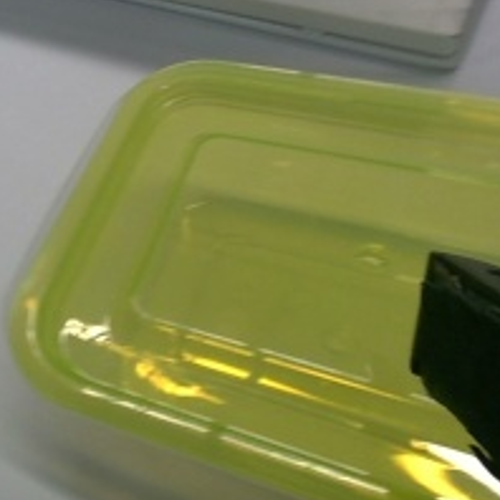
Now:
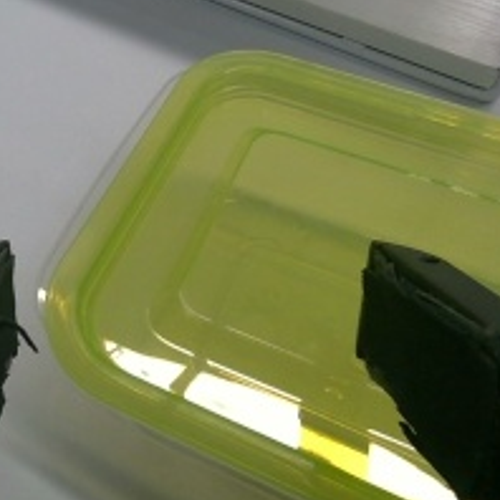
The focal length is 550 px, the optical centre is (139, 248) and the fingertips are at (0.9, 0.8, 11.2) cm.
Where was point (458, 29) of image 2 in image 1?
[412, 2]
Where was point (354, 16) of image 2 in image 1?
[309, 6]
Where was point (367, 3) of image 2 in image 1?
out of view
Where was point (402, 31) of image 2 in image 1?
[357, 13]
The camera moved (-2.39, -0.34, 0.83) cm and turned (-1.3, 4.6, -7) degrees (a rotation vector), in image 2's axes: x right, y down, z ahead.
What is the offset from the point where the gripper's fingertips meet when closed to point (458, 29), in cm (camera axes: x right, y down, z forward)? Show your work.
In image 1: (412, 2)
Lens distortion: small
Without the rotation = (412, 2) rotated by (1.3, -4.6, 7) degrees = (389, 28)
Shift in x = 389 - 458 = -69 px
Pixels from centre = 389 - 139 = 250 px
Depth = (focal length * move right - pixels from centre * move ahead) / shift = (550 * (-2.39) - 250 * 0.83) / (-69) = (-1314.5 - 207.5) / (-69) = -1522 / (-69) = 22.1 cm
Right of the camera ~ 13.0 cm
Down from the camera ~ -8.9 cm
Offset = (right, down, depth) - fingertips = (13.0, -8.9, 22.1) - (0.9, 0.8, 11.2) = (12.1, -9.7, 10.9) cm
Between the fingers? no
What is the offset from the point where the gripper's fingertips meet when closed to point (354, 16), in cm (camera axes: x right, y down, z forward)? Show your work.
In image 1: (309, 6)
Lens distortion: small
Without the rotation = (309, 6) rotated by (1.3, -4.6, 7) degrees = (292, 16)
Shift in x = 292 - 354 = -62 px
Pixels from centre = 292 - 139 = 153 px
Depth = (focal length * move right - pixels from centre * move ahead) / shift = (550 * (-2.39) - 153 * 0.83) / (-62) = (-1314.5 - 126.99) / (-62) = -1441.49 / (-62) = 23.2 cm
Right of the camera ~ 9.2 cm
Down from the camera ~ -9.9 cm
Offset = (right, down, depth) - fingertips = (9.2, -9.9, 23.2) - (0.9, 0.8, 11.2) = (8.3, -10.7, 12.0) cm
Between the fingers? no
